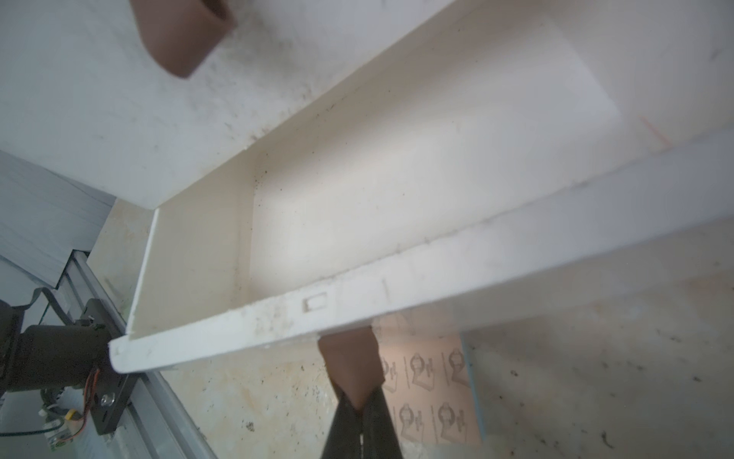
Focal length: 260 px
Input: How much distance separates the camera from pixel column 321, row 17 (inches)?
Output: The camera sees pixel column 321, row 17 at a depth of 2.9 inches.
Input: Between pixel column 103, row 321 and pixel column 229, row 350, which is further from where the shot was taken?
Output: Comparing how far pixel column 229, row 350 and pixel column 103, row 321 are from the camera, the farther is pixel column 103, row 321.
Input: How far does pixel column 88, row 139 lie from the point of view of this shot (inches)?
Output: The depth of pixel column 88, row 139 is 4.1 inches.
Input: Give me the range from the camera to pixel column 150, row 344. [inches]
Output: Pixel column 150, row 344 is at a depth of 4.6 inches.
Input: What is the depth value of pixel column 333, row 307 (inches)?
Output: The camera depth at pixel column 333, row 307 is 2.9 inches.
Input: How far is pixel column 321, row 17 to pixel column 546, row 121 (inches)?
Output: Taking depth into account, pixel column 321, row 17 and pixel column 546, row 121 are 3.6 inches apart.
